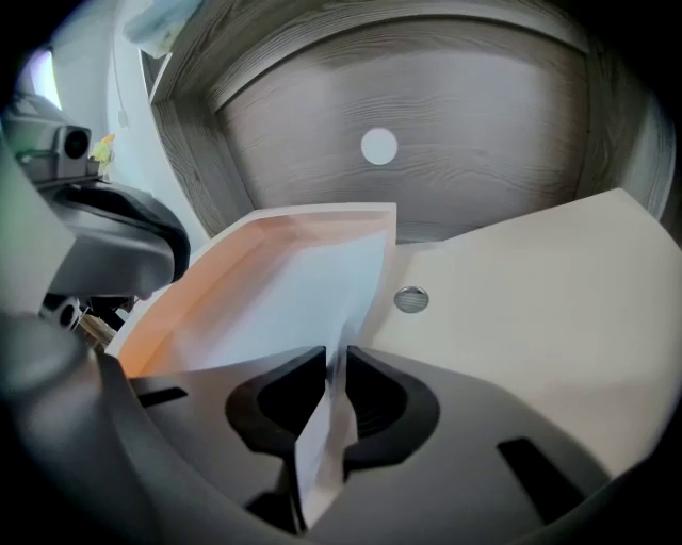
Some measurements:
the depth at the point at (420,265)? No need to be exact. Reply in plain English.
Answer:
The range from the camera to the point at (420,265) is 15 centimeters.
What is the distance between the camera and the point at (436,318)? No need to be exact. Reply in plain English.
Answer:
The photo places the point at (436,318) at a depth of 11 centimeters.
How much distance separates the camera from the point at (420,251)? No need to be exact. Reply in plain English.
Answer:
Relative to the camera, the point at (420,251) sits at a depth of 17 centimeters.
Check whether the distance from the camera to the point at (484,205) is below 30 centimeters.
Answer:
yes
Is it the case that the point at (450,285) is closer to the camera than the point at (439,133)?
Answer:
yes
What distance is the point at (268,226) from the camera at? No need to be exact. Reply in plain English.
Answer:
From the viewpoint of this photo, the point at (268,226) is 20 centimeters away.
Distance of the point at (436,318) relative to the point at (420,265)? No need to be exact. Reply in plain English.
Answer:
distance from the point at (420,265) to the point at (436,318) is roughly 6 centimeters
